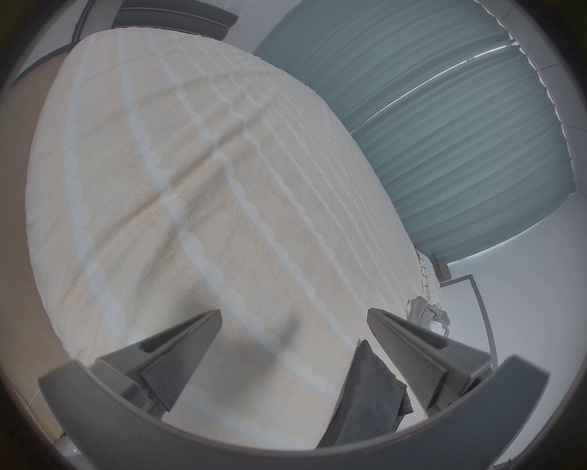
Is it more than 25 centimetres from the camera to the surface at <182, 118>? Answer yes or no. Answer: No.
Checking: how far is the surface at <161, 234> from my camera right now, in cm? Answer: It's roughly 9.9 centimetres from the lens.
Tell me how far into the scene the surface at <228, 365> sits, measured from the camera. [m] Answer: The camera is 0.098 metres from the surface at <228, 365>.
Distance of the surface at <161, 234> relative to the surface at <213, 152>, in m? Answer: That's roughly 0.114 metres.
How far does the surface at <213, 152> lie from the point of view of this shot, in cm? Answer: The camera is 16.1 centimetres from the surface at <213, 152>.
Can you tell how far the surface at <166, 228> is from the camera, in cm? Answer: It's roughly 10.3 centimetres from the lens.
